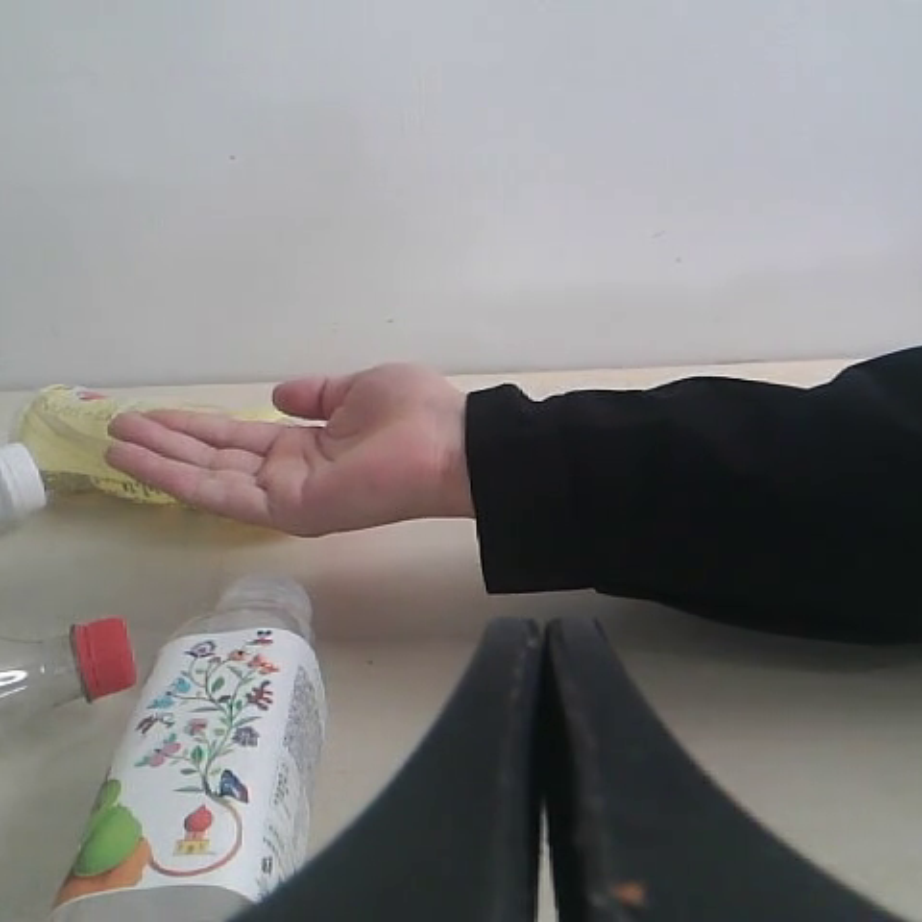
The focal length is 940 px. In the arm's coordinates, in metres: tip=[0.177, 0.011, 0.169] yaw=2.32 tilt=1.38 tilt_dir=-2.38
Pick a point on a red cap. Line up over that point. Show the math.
Red cap: pixel (100, 642)
Where the gripper would land: below the image
Gap right in the image: about -0.184 m
Gap up in the image: about 0.204 m
Image right, in the arm's axes = (cos(yaw), sin(yaw)) = (cos(2.32), sin(2.32)) = (-0.681, 0.732)
Image up, in the arm's axes = (-sin(yaw), cos(yaw)) = (-0.732, -0.681)
Move = gap right * image right + gap up * image up = -0.184 * (-0.681, 0.732) + 0.204 * (-0.732, -0.681) = (-0.024, -0.274) m
New position = tip + move = (0.177, 0.011) + (-0.024, -0.274) = (0.153, -0.263) m
Distance to move = sqrt((-0.024)^2 + (-0.274)^2) = 0.275 m
Lined up before moving (within 0.02 m)? 0.275 >= 0.02, so no
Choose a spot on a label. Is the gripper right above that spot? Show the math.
Label: pixel (202, 805)
Where the gripper would land: below the image
Gap right in the image: about -0.101 m
Gap up in the image: about 0.094 m
Image right, in the arm's axes = (cos(yaw), sin(yaw)) = (cos(2.32), sin(2.32)) = (-0.681, 0.732)
Image up, in the arm's axes = (-sin(yaw), cos(yaw)) = (-0.732, -0.681)
Move = gap right * image right + gap up * image up = -0.101 * (-0.681, 0.732) + 0.094 * (-0.732, -0.681) = (0.000, -0.138) m
New position = tip + move = (0.177, 0.011) + (0.000, -0.138) = (0.177, -0.127) m
Distance to move = sqrt(0.000^2 + (-0.138)^2) = 0.138 m
Lined up (within 0.02 m)? 0.138 >= 0.02, so no
